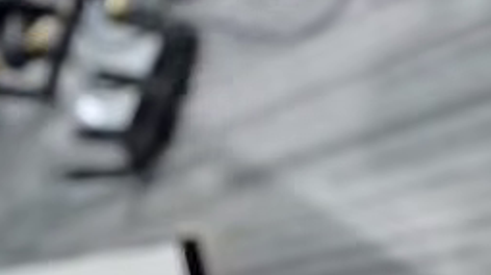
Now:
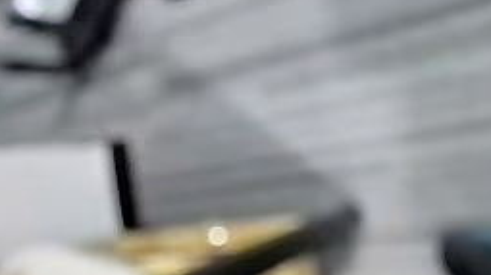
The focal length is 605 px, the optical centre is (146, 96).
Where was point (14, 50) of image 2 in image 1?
[79, 159]
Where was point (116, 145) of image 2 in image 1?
[187, 243]
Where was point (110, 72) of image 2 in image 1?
[173, 170]
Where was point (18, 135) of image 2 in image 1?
[88, 240]
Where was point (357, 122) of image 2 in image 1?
[433, 207]
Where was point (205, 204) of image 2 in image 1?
out of view
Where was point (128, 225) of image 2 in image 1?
out of view
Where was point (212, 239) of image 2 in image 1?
out of view
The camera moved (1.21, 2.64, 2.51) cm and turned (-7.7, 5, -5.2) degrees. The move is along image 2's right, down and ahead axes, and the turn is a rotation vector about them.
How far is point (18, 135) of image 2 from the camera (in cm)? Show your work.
Match in image 1: (88, 240)
Lens distortion: small
Corrected for the turn = (88, 240) rotated by (7.7, -5, 5.2) degrees = (27, 149)
Parallax in y = 149 − 135 = 14 px
Pixels from centre = 149 − 96 = 53 px
Depth = (focal length × move down − pixels from centre × move ahead) ÷ parallax = (605 × 2.64 − 53 × 2.51) ÷ 14 = (1597.2 − 133.03) ÷ 14 = 1464.17 ÷ 14 = 104.6 cm
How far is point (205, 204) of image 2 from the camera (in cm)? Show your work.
Match in image 1: out of view, so can't triangulate
Depth ≈ 82.6 cm
